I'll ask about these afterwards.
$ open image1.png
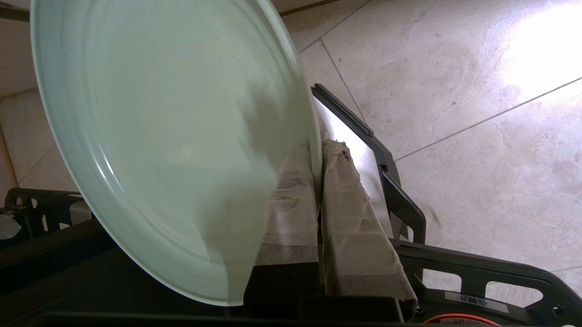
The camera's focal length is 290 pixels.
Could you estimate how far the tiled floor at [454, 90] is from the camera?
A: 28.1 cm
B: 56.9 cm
B
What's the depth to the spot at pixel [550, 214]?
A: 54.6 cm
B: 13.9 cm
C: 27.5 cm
A
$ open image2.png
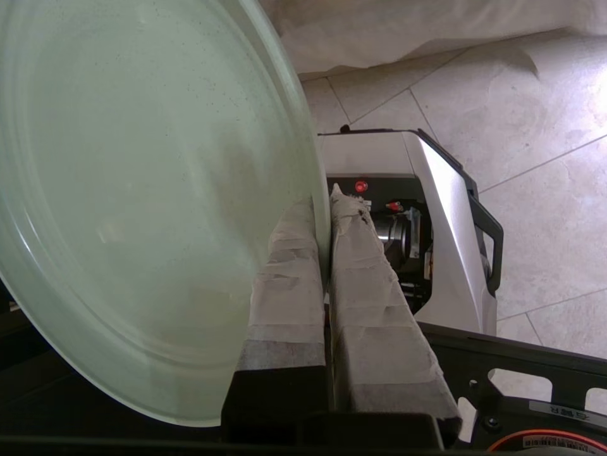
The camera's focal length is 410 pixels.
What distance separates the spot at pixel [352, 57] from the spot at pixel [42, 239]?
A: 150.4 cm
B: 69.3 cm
B
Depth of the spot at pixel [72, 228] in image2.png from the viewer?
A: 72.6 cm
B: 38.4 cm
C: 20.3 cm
C
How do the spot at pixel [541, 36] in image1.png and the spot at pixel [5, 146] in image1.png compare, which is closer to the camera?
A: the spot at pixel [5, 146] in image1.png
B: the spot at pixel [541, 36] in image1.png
B
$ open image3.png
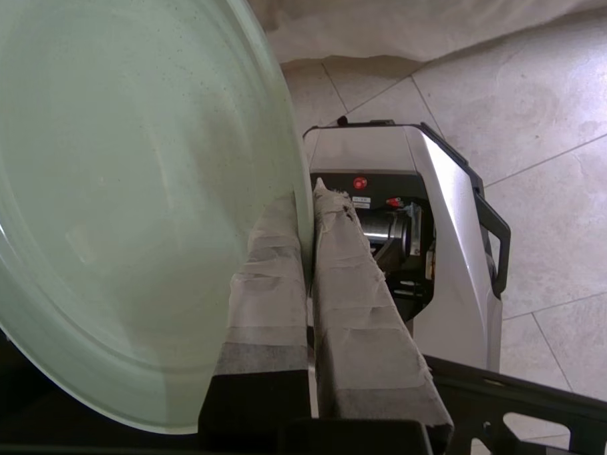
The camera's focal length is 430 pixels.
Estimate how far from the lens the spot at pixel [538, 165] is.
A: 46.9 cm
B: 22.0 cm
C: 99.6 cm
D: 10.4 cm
C
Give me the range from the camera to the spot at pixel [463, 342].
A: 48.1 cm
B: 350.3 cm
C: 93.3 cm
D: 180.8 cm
C
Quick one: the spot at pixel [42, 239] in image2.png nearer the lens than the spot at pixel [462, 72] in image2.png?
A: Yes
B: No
A
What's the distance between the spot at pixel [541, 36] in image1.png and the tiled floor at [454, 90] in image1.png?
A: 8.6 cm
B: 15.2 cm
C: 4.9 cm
B
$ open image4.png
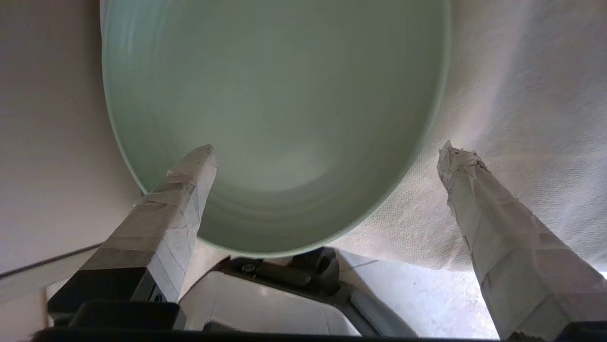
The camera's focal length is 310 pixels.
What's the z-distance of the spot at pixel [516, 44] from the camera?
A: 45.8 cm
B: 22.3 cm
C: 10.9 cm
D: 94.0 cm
C
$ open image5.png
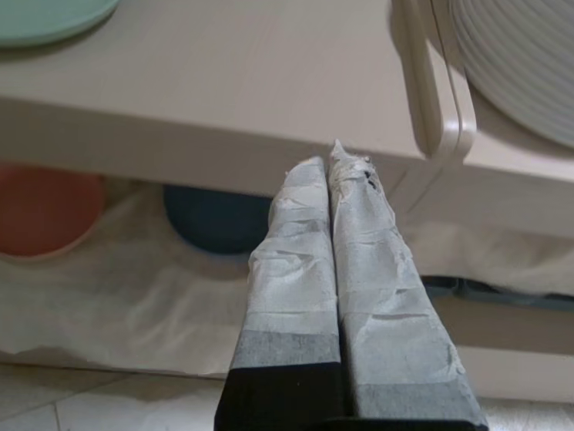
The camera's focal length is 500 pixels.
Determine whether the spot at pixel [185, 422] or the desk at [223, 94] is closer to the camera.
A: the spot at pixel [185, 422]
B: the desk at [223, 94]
B
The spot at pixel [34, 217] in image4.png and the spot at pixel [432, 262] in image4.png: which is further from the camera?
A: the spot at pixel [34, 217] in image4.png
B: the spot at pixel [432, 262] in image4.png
A
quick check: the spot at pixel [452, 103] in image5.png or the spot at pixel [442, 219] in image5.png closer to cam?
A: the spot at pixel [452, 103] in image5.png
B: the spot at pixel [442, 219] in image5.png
A
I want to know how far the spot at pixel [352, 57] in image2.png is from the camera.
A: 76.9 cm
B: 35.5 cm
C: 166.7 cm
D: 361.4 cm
A
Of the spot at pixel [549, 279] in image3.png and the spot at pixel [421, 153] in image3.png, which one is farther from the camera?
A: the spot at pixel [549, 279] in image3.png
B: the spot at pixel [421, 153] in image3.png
A
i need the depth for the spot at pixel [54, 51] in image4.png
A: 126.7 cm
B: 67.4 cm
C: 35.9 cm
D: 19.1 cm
D
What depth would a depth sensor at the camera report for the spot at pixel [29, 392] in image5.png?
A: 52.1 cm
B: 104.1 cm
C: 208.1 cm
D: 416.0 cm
B
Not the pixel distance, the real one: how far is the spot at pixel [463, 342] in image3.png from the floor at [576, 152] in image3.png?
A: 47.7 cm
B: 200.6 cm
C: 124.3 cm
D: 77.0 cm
A
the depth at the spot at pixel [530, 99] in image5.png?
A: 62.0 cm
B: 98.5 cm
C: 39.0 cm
C
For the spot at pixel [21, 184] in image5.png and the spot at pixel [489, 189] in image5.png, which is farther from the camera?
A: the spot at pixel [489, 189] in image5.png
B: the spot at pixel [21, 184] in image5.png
B
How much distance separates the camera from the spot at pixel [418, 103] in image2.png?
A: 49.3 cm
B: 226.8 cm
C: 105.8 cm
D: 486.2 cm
C
